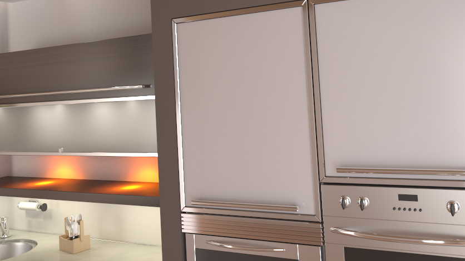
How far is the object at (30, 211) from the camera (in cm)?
311.8
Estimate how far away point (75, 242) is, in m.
2.738
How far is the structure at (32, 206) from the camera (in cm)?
313.6
